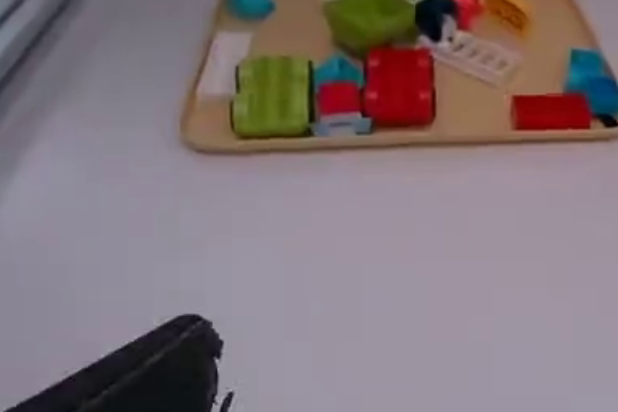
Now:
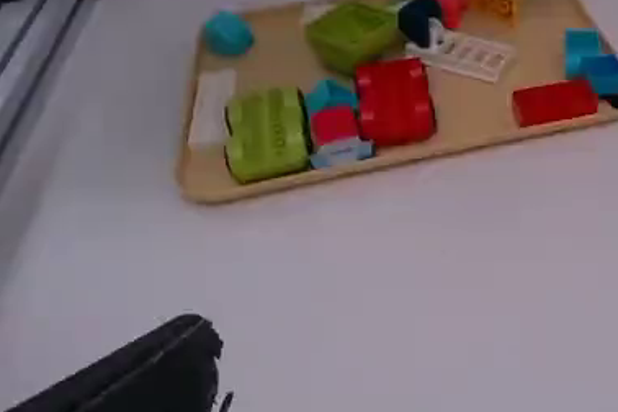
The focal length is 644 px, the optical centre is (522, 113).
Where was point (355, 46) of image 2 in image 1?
[369, 29]
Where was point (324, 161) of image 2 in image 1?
[324, 130]
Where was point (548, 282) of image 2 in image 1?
[518, 276]
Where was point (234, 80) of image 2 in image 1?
[249, 43]
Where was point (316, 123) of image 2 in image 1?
[321, 94]
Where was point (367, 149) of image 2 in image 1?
[365, 125]
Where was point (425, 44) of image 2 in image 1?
[436, 39]
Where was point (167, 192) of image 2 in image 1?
[168, 135]
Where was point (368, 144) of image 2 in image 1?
[368, 121]
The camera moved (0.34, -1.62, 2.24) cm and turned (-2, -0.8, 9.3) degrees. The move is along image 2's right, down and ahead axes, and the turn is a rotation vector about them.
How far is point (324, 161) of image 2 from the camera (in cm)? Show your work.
Same point in image 1: (324, 130)
Lens distortion: small
With the camera's turn undone = (324, 130) rotated by (2, 0.8, -9.3) degrees = (337, 138)
Parallax in y = 138 − 161 = -23 px
Pixels from centre = 138 − 113 = 25 px
Depth = (focal length × move down − pixels from centre × move ahead) / parallax = (644 × (-1.62) − 25 × 2.24) / (-23) = (-1043.28 − 56) / (-23) = -1099.28 / (-23) = 47.8 cm
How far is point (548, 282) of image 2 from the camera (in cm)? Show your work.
Same point in image 1: (518, 276)
Lens distortion: small
With the camera's turn undone = (518, 276) rotated by (2, 0.8, -9.3) degrees = (551, 250)
Parallax in y = 250 − 282 = -32 px
Pixels from centre = 250 − 113 = 137 px
Depth = (focal length × move down − pixels from centre × move ahead) / parallax = (644 × (-1.62) − 137 × 2.24) / (-32) = (-1043.28 − 306.88) / (-32) = -1350.16 / (-32) = 42.2 cm
